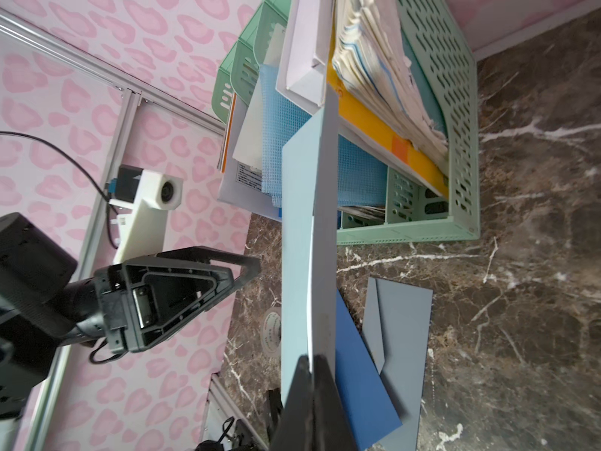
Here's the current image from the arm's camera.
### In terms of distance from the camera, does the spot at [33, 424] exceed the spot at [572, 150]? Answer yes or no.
Yes.

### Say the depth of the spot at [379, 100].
21.9 centimetres.

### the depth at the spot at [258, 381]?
63.7 centimetres.

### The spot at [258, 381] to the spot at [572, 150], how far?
70.4 centimetres.

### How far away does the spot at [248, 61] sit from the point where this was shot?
41.0 centimetres.

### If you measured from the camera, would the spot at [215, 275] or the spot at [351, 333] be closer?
The spot at [215, 275].

